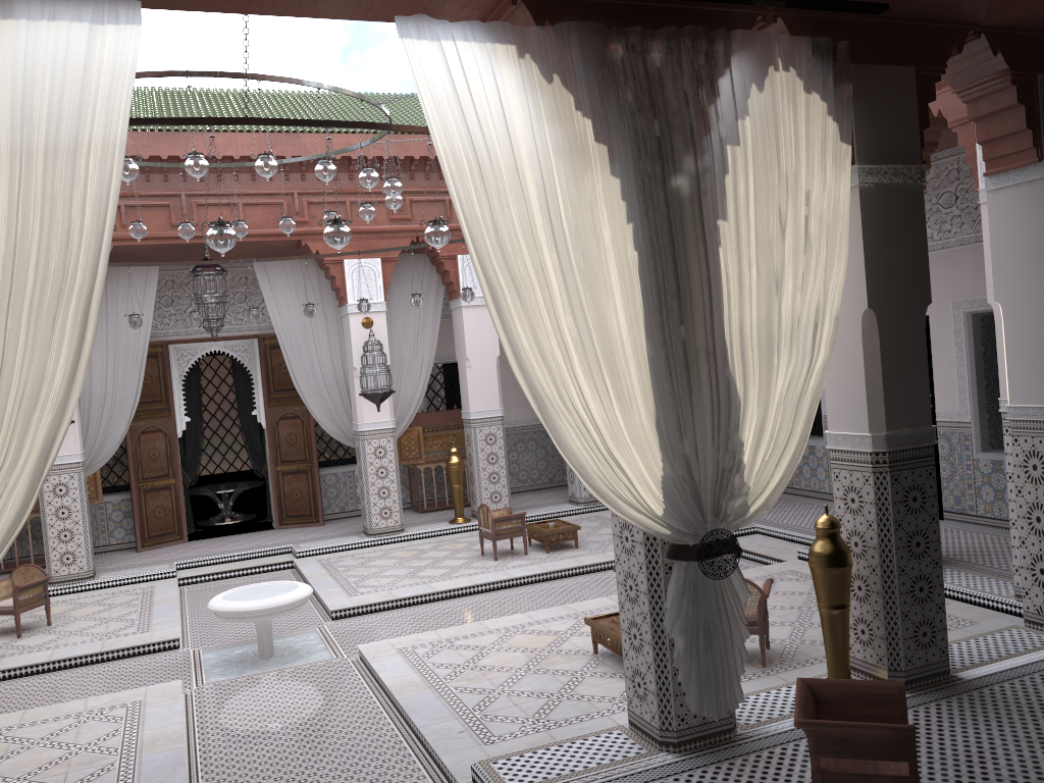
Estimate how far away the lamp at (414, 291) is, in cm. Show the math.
Endpoints: (414, 249), (414, 307)
Actual size: about 32.6 cm
Size in the image = 307 - 249 = 58 px
Focal length: about 900 px
Distance from the camera = focal length * actual size / size in the image = 900 * 32.6 / 58 = 505.9 cm
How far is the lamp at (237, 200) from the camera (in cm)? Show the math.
Endpoints: (235, 169), (240, 239)
Actual size: about 34.0 cm
Size in the image = sqrt((240 - 235)^2 + (239 - 169)^2) = 70 px
Distance from the camera = focal length * actual size / size in the image = 900 * 34.0 / 70 = 437.1 cm
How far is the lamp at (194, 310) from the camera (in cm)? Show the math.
Endpoints: (193, 281), (193, 327)
Actual size: about 25.6 cm
Size in the image = 327 - 281 = 46 px
Distance from the camera = focal length * actual size / size in the image = 900 * 25.6 / 46 = 500.9 cm
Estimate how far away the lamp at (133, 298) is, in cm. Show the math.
Endpoints: (128, 265), (131, 329)
Actual size: about 34.3 cm
Size in the image = sqrt((131 - 128)^2 + (329 - 265)^2) = 64 px
Distance from the camera = focal length * actual size / size in the image = 900 * 34.3 / 64 = 482.3 cm
